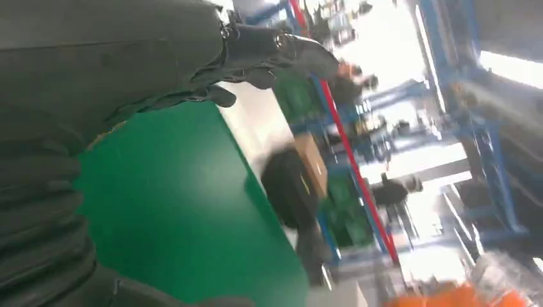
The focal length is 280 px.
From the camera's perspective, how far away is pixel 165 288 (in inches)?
17.67

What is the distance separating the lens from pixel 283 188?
883mm

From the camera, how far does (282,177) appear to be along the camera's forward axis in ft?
2.898
